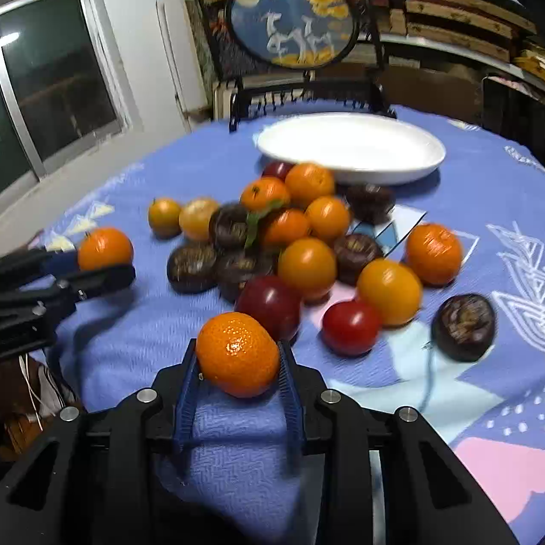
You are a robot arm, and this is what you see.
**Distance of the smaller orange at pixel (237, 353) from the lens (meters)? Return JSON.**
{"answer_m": 0.099}

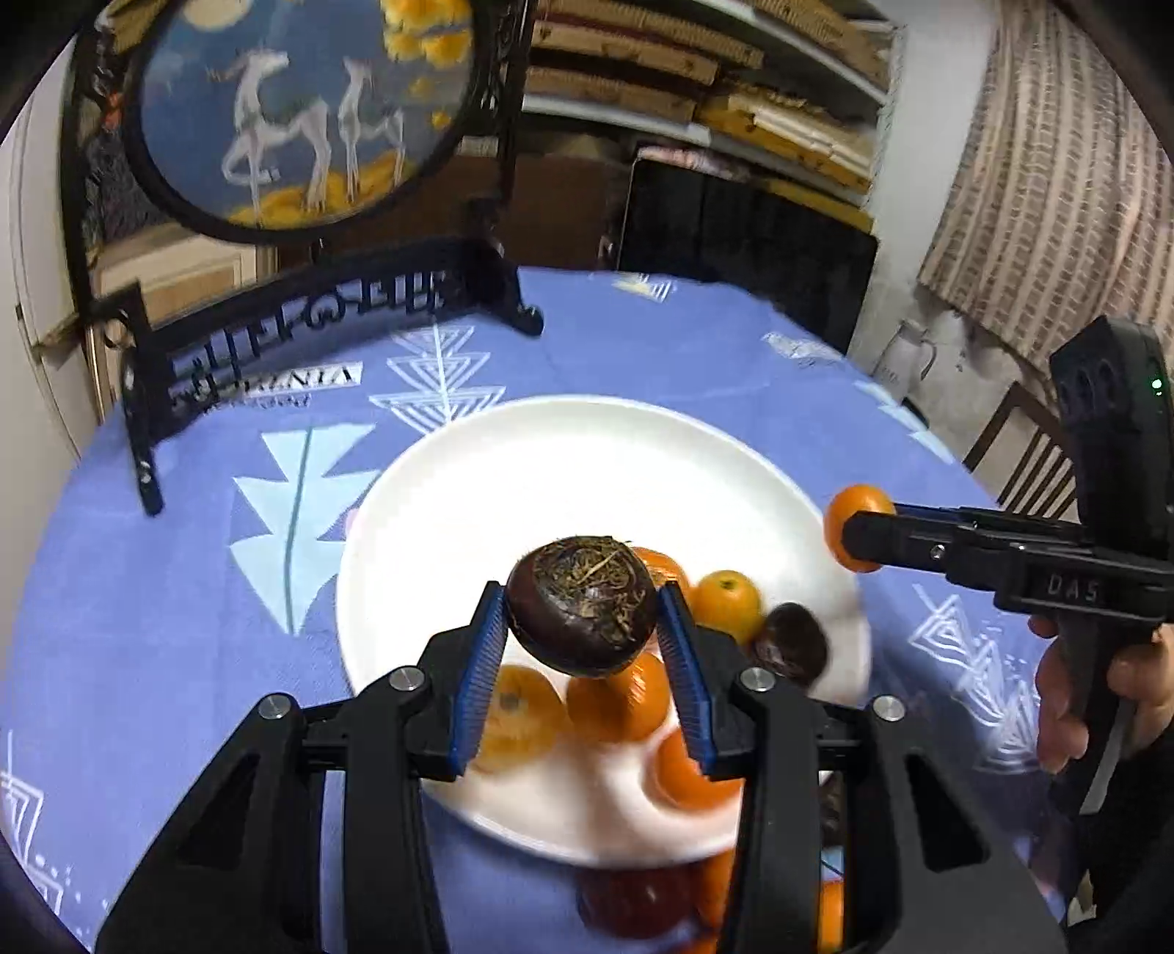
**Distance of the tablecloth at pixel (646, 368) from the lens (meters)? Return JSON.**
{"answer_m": 0.418}

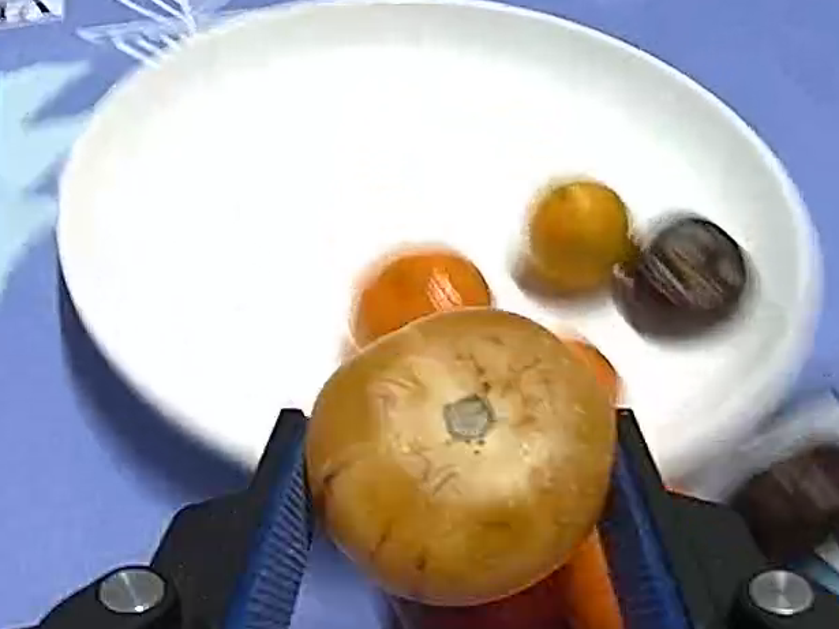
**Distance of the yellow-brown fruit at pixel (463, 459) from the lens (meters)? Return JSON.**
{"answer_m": 0.099}

